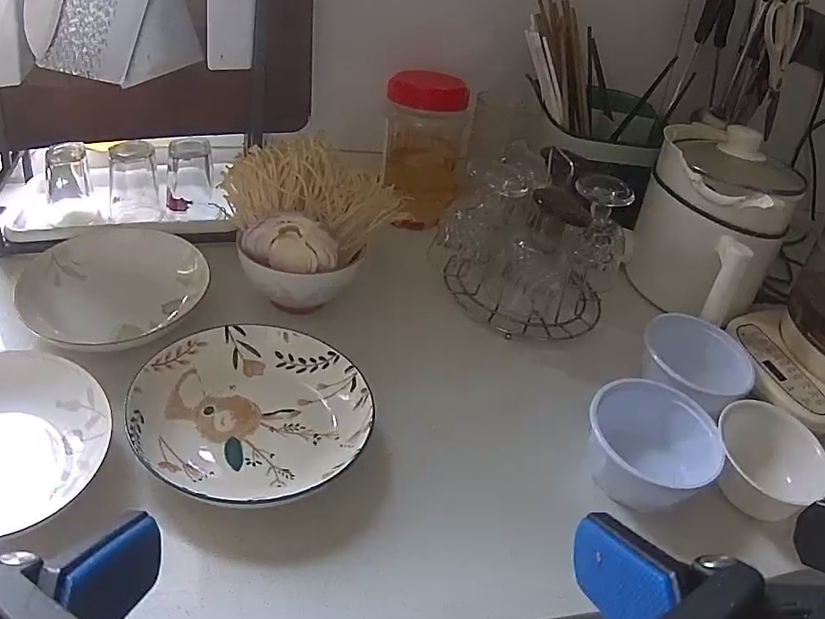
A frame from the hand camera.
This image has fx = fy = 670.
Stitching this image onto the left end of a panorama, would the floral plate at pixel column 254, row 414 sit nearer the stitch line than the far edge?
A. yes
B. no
B.
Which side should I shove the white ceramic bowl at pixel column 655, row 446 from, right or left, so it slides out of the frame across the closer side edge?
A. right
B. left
B.
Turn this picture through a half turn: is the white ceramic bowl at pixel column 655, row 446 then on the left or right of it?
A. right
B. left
B.
